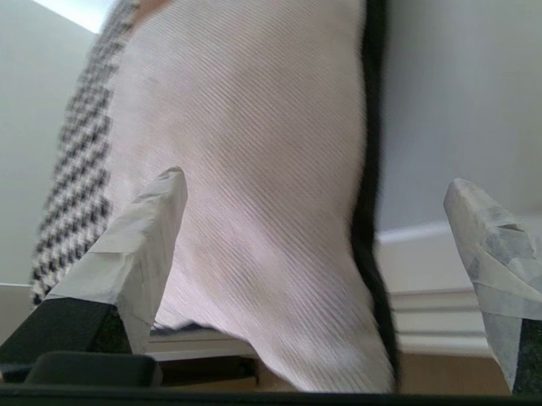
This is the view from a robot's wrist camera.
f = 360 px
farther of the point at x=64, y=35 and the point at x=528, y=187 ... the point at x=64, y=35
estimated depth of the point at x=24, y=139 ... 57.5 centimeters
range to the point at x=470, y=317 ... 56.5 centimeters
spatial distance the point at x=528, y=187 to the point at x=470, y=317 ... 22.3 centimeters
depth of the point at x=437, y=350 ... 59.9 centimeters
